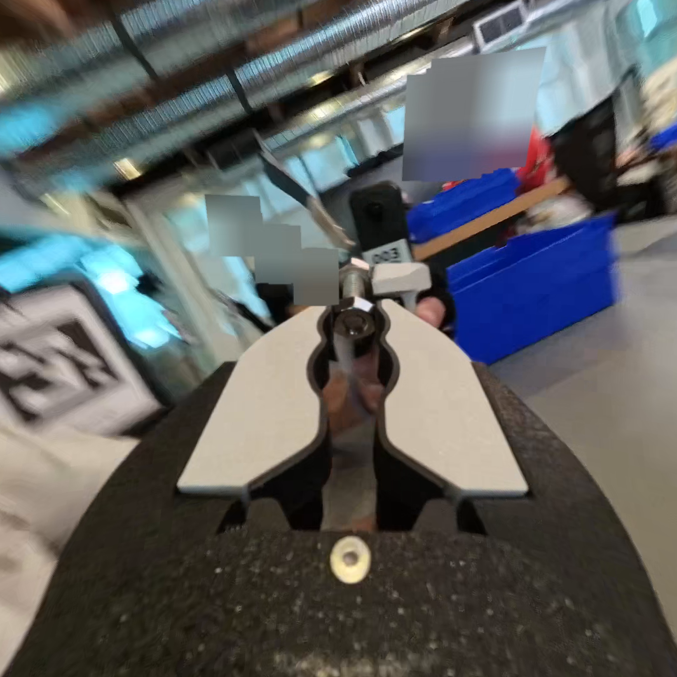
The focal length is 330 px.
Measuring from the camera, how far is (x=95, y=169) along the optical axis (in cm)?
311.9

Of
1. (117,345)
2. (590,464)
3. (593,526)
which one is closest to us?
(593,526)

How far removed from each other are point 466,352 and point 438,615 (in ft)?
1.208

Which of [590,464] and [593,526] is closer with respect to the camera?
[593,526]

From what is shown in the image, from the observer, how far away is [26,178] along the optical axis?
117.41 inches

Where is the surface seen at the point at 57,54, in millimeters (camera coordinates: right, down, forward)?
(-1765, -1800, 2157)

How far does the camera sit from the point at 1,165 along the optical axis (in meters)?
2.980

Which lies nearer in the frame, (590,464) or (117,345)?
(590,464)

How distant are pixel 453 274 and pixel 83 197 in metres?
4.708

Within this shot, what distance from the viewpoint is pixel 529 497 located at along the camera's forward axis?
0.199ft

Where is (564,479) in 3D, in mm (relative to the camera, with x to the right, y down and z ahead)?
(45, 27, 63)

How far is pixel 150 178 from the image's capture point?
4350 mm

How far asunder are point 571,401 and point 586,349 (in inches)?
3.67

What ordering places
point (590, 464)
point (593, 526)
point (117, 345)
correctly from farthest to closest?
1. point (117, 345)
2. point (590, 464)
3. point (593, 526)

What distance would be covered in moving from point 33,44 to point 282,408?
335.8 centimetres

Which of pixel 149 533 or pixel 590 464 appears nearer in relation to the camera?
pixel 149 533

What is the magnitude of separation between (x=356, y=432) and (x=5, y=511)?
33.5cm

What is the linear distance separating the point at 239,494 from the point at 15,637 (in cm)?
33.9

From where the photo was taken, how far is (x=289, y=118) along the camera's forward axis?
14.204ft

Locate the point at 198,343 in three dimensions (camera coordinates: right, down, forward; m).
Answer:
(-1.995, 0.066, 4.953)

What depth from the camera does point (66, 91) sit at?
7.595 ft

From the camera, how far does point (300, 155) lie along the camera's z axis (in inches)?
191.58

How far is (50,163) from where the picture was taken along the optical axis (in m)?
2.970
